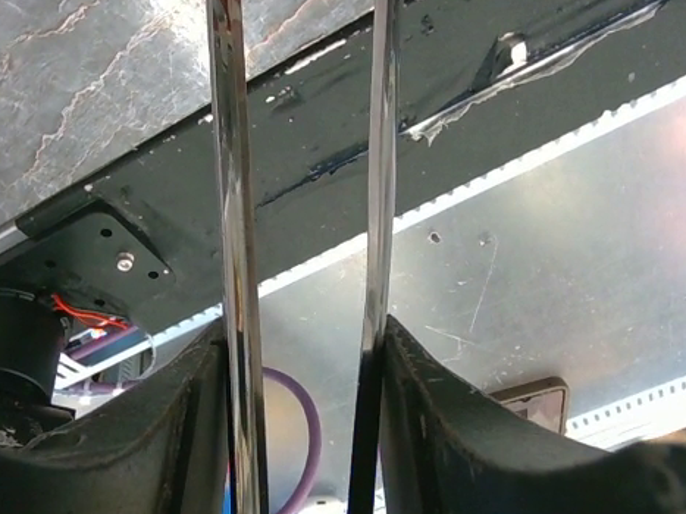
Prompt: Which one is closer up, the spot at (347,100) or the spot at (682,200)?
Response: Checking the spot at (347,100) against the spot at (682,200), the one with less depth is the spot at (347,100).

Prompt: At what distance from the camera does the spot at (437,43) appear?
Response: The camera's distance to the spot at (437,43) comes out to 0.277 m.

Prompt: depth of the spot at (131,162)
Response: The depth at the spot at (131,162) is 0.290 m.

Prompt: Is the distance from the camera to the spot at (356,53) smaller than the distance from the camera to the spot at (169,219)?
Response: yes

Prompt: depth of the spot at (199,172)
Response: From where the picture was taken, the spot at (199,172) is about 0.300 m away.

